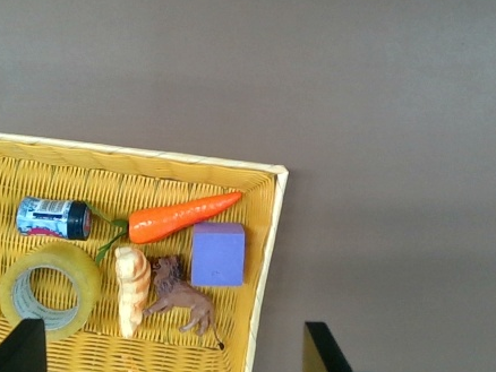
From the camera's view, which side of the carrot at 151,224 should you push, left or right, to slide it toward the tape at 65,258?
right
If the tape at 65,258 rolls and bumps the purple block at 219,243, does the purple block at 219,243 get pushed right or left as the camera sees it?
right
